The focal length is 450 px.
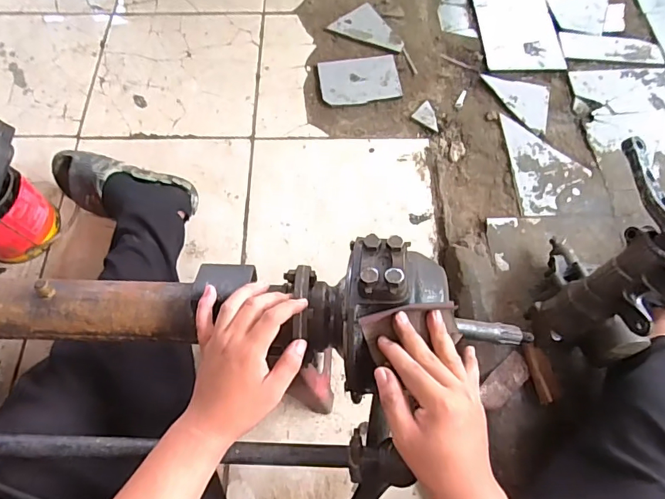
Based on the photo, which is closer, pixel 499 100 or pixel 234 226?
pixel 234 226

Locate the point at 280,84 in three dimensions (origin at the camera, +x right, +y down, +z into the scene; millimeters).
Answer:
(-123, -393, 1071)

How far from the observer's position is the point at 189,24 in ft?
3.745

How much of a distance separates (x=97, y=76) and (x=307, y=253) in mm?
690

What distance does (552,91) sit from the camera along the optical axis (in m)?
1.059

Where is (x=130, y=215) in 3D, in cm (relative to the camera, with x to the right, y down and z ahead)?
(-34.9, -5.9, 77.3)

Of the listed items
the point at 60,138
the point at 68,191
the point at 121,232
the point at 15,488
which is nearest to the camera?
the point at 15,488

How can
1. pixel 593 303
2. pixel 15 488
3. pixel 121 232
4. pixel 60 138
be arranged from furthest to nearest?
pixel 60 138 → pixel 121 232 → pixel 593 303 → pixel 15 488

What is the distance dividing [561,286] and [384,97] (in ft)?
1.878

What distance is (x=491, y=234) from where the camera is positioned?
0.912m

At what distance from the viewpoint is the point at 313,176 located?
0.966 meters

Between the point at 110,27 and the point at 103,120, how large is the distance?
0.966 feet

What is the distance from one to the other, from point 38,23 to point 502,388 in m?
1.373

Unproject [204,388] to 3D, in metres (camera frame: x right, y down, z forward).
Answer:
(-0.132, 0.143, 0.461)

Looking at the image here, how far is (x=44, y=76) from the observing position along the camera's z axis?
1076 mm

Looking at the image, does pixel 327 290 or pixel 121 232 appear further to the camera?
pixel 121 232

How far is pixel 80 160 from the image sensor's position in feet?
2.817

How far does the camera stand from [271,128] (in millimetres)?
1025

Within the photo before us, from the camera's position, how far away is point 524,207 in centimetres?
93.2

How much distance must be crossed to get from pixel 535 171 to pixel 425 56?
15.55 inches

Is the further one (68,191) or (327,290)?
(68,191)

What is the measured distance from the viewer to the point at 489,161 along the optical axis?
0.990 m

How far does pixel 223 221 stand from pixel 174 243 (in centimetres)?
13.4
